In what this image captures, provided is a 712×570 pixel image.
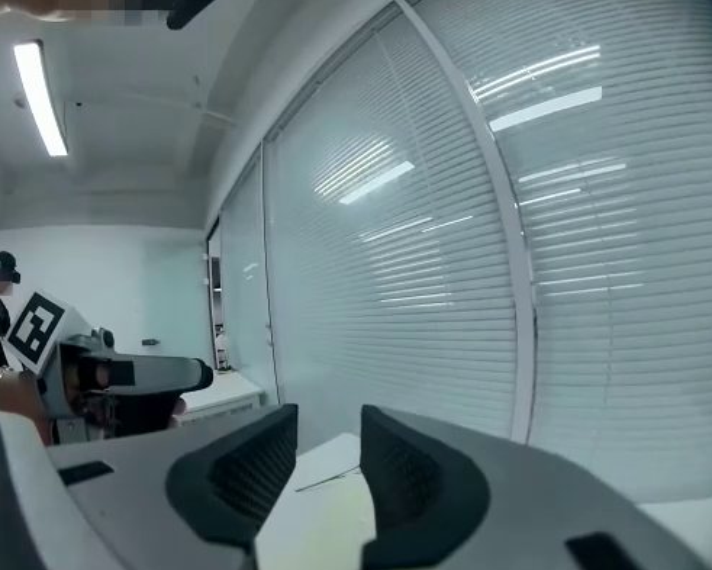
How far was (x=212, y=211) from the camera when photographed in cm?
226.1

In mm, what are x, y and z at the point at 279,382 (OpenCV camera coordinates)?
(-410, 531, 1075)

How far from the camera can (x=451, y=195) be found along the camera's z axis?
50.8 cm

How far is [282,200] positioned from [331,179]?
1.283 feet

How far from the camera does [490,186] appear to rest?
0.45 m

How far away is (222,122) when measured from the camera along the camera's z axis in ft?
5.84

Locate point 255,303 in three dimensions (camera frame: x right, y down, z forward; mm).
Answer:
(-620, 115, 1267)

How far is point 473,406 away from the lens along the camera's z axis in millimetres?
450

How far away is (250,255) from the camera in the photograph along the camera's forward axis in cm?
135.5

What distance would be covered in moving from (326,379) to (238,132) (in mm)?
2252

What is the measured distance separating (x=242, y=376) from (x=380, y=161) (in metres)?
1.69

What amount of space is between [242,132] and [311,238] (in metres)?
1.58

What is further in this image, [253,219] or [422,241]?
[253,219]

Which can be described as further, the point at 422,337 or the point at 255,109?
the point at 255,109

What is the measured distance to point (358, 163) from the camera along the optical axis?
2.338 ft

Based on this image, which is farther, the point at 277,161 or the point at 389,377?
the point at 277,161

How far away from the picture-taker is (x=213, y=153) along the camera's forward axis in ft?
8.07

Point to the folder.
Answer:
(316,551)
